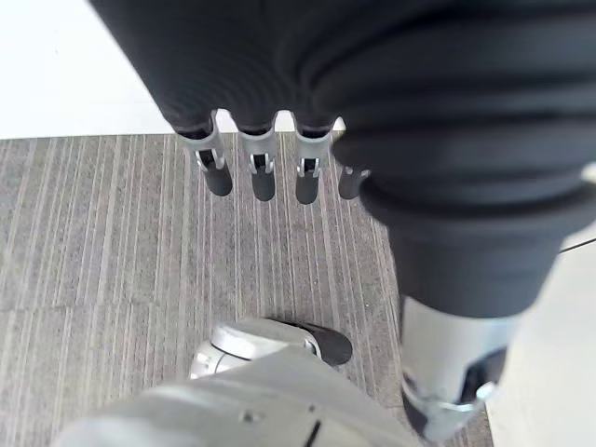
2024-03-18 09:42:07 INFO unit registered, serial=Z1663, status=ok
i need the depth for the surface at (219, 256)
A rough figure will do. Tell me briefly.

24 inches or so.

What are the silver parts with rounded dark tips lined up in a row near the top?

Fingers of a robotic hand

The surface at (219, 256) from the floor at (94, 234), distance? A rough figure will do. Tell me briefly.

~10 inches

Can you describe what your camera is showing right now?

A dark robotic hand with ribbed covering and silver-and-black fingers hangs over a grey striped floor, with a white surface behind it.

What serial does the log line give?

The serial in the log line is Z1663.

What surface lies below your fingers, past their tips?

A grey striped carpet

